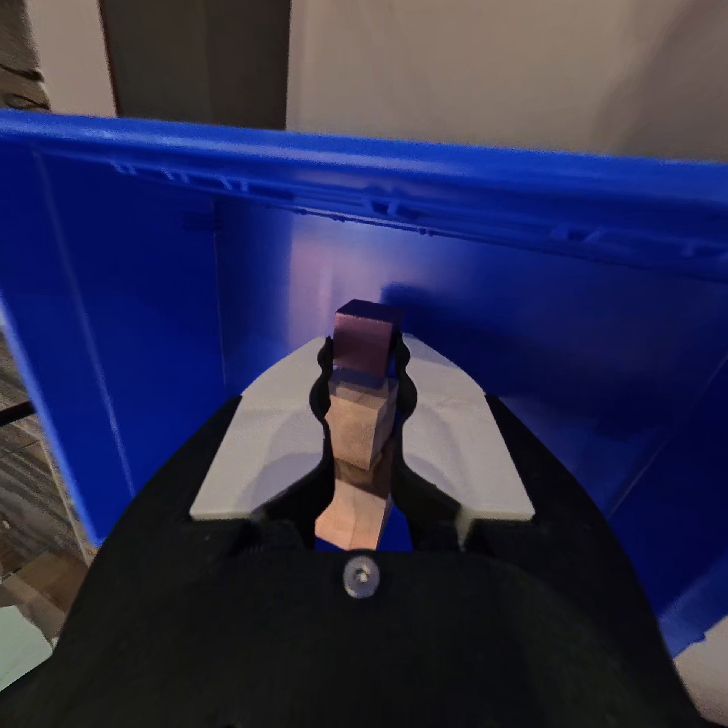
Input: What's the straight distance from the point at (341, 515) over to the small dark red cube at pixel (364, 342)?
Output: 3.9 in.
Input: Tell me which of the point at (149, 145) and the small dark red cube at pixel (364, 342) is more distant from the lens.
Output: The small dark red cube at pixel (364, 342).
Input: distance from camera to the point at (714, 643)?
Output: 6.8 in.
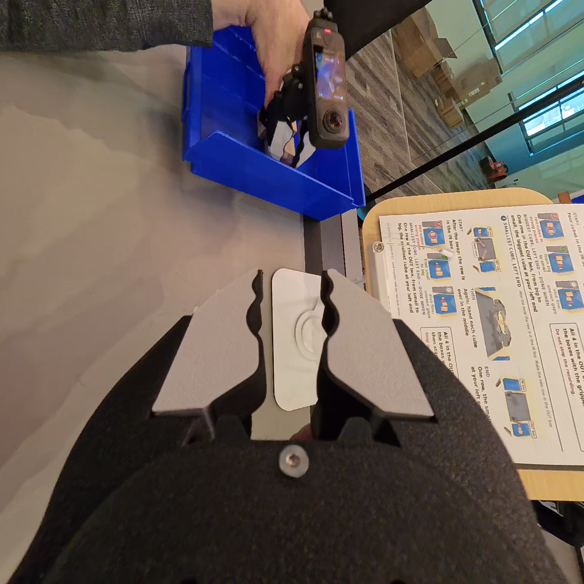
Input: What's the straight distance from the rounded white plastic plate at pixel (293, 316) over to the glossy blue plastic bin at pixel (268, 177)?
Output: 8.6 in.
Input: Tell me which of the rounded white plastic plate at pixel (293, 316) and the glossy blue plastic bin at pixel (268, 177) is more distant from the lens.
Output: The rounded white plastic plate.
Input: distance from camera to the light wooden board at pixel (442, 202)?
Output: 12.4 in.
